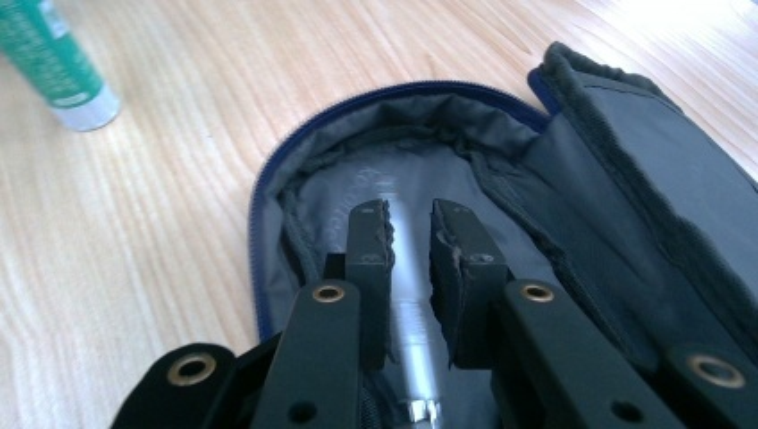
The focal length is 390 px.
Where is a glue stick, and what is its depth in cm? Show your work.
Pixel: (38, 43)
Edge pixels: (28, 79), (78, 45)
Size in the image = √((78 - 28)² + (79 - 45)²) = 60 px
Physical size ≈ 2.3 cm
Depth = focal length · physical size / size in the image = 390 · 2.3 / 60 = 14.9 cm
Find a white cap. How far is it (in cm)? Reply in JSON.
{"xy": [83, 118], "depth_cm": 17.2}
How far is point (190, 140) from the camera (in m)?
0.18
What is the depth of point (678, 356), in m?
0.06
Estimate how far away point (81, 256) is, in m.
0.15
